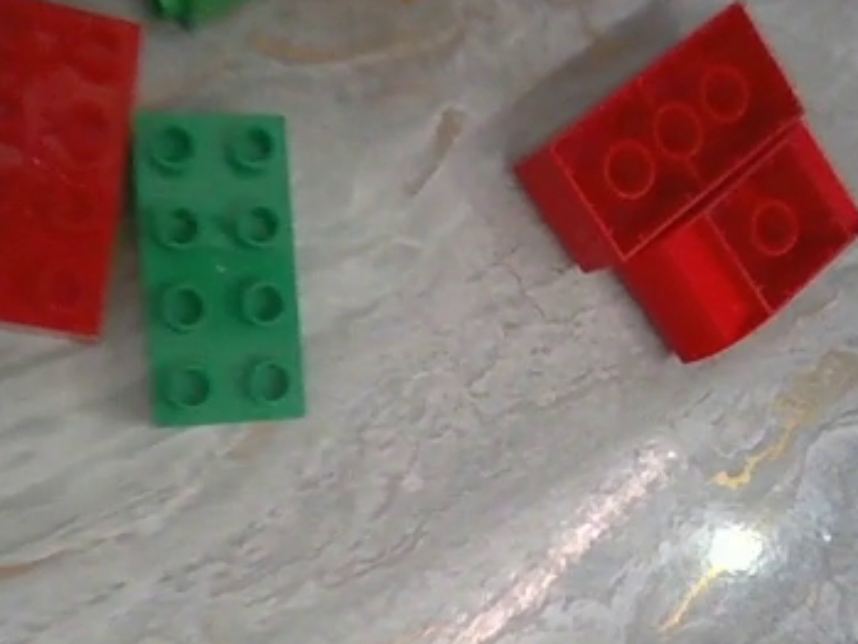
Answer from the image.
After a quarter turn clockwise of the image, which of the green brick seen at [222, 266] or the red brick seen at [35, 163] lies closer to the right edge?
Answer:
The red brick.
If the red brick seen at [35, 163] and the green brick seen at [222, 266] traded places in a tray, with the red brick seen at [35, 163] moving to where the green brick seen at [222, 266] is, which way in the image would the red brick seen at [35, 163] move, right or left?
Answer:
Right.
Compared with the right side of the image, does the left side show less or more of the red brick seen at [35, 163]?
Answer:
More.
